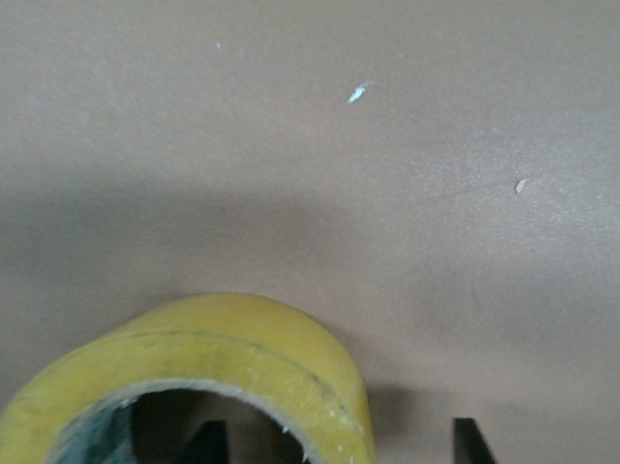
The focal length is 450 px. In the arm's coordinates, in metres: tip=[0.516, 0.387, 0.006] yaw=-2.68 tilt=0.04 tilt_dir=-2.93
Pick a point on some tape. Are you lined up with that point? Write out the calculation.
Tape: pixel (243, 348)
Where the gripper would land: (340, 432)
Gap right in the picture ≈ -0.023 m
Gap up in the picture ≈ 0.045 m
Picture right, in the arm's axes = (cos(yaw), sin(yaw)) = (cos(-2.68), sin(-2.68)) = (-0.895, -0.445)
Picture up, in the arm's axes = (-sin(yaw), cos(yaw)) = (0.445, -0.895)
Move = gap right × picture right + gap up × picture up = -0.023 × (-0.895, -0.445) + 0.045 × (0.445, -0.895) = (0.041, -0.030) m
New position = tip + move = (0.516, 0.387) + (0.041, -0.030) = (0.557, 0.357) m
Length of the move = √(0.041² + (-0.030)²) = 0.051 m
Lined up (within 0.02 m)? 0.051 ≥ 0.02, so no
